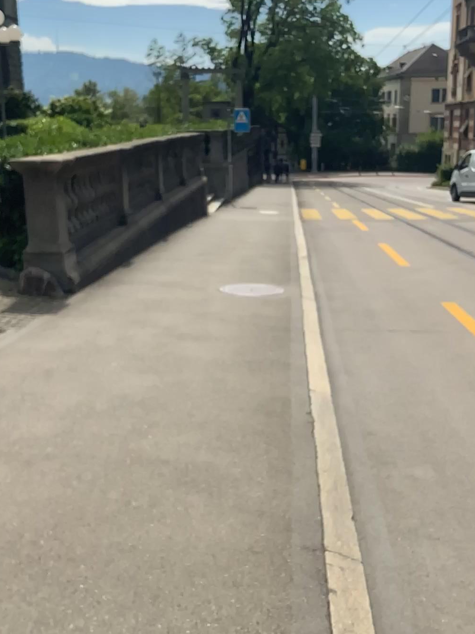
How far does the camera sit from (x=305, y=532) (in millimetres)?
2949

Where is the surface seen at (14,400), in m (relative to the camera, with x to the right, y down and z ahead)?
(-1.29, 0.48, 4.38)

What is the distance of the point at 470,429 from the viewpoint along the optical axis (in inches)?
163

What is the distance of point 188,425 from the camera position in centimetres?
399

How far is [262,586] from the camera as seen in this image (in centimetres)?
256

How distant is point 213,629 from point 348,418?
82.8 inches

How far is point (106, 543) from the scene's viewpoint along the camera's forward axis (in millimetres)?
2804

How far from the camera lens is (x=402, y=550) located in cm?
296

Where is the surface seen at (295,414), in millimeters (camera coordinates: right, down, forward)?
(323, 548, 4251)

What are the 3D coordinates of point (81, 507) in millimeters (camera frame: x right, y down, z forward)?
(-630, 770, 3076)

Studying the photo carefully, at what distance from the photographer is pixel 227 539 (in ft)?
9.39

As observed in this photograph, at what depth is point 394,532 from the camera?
10.2 ft

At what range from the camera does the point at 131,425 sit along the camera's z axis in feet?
13.0
